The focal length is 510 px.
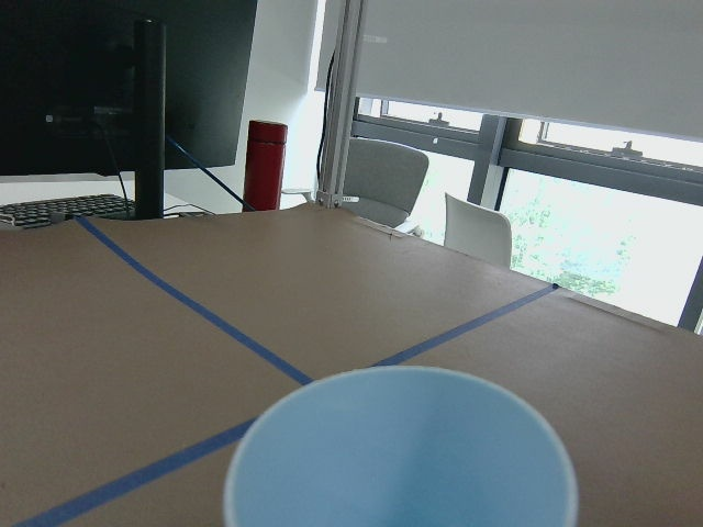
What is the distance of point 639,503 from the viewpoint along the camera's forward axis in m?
0.268

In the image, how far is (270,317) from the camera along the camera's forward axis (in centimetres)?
42.2

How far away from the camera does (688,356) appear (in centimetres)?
47.0

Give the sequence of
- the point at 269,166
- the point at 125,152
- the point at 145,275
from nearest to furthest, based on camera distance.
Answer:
the point at 145,275 → the point at 125,152 → the point at 269,166

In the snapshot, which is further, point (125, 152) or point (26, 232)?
point (125, 152)

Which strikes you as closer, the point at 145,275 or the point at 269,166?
the point at 145,275

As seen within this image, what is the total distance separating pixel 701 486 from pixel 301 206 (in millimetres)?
665

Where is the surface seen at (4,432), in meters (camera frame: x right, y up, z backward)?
(-0.173, -0.085, -0.252)

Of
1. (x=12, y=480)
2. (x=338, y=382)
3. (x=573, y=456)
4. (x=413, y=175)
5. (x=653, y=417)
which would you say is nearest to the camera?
(x=338, y=382)

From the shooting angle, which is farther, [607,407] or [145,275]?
[145,275]

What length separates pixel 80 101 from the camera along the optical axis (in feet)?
2.160

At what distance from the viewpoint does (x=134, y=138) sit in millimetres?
674

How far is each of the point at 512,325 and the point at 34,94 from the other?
2.007 feet

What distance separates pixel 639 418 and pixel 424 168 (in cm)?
172.6

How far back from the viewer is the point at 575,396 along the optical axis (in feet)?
1.206

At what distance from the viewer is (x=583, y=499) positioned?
0.265m

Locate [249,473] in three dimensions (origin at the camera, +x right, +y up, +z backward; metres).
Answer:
(-0.033, -0.069, -0.165)

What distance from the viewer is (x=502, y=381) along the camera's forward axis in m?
0.374

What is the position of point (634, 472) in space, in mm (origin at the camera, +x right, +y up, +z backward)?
(164, -122, -292)

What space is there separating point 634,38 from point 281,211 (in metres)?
1.152

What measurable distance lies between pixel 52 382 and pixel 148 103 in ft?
1.521

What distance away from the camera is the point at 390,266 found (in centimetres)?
60.5

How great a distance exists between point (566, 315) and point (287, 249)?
1.049 feet
